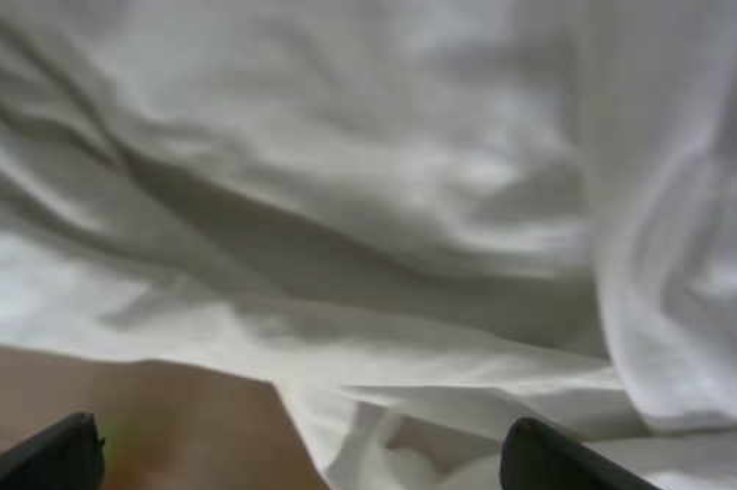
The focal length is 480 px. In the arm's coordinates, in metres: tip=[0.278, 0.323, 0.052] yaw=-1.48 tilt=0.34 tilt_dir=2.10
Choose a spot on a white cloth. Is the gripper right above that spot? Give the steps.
White cloth: at (405, 207)
Going straight down, the gripper lands at: (345, 327)
Gap right in the picture ~ 0.009 m
Gap up in the picture ~ 0.025 m
Picture right, in the arm's axes = (cos(yaw), sin(yaw)) = (cos(-1.48), sin(-1.48)) = (0.091, -0.996)
Picture up, in the arm's axes = (-sin(yaw), cos(yaw)) = (0.996, 0.091)
Move = gap right * picture right + gap up * picture up = 0.009 * (0.091, -0.996) + 0.025 * (0.996, 0.091) = (0.026, -0.007) m
Target = tip + move = (0.278, 0.323) + (0.026, -0.007) = (0.304, 0.316) m
Length of the move = sqrt(0.026**2 + (-0.007)**2) = 0.027 m
Lined up (within 0.02 m)? 0.027 >= 0.02, so no
